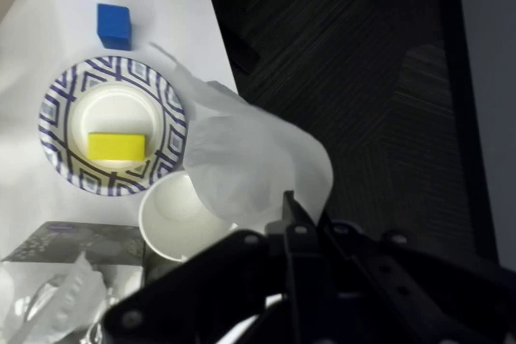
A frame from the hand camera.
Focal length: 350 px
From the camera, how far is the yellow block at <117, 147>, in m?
Depth: 0.401 m.

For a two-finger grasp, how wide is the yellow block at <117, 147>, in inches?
I'd put it at 1.2 in.

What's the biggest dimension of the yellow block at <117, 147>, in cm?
It's about 6.2 cm long.

